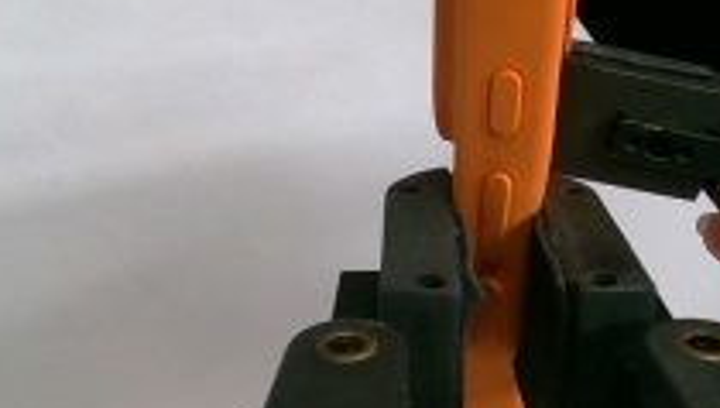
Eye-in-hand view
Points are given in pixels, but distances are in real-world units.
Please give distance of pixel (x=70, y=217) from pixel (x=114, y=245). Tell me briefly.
roughly 1.4 centimetres

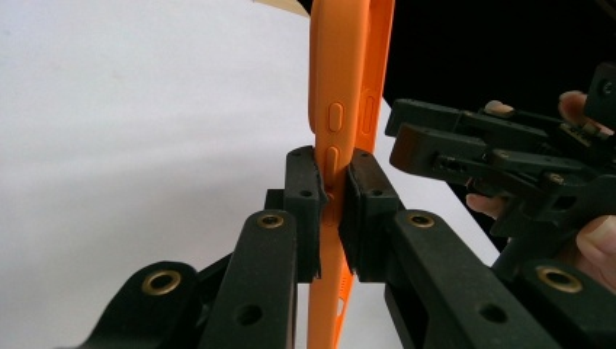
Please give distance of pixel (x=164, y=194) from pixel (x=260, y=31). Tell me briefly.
roughly 28.2 centimetres

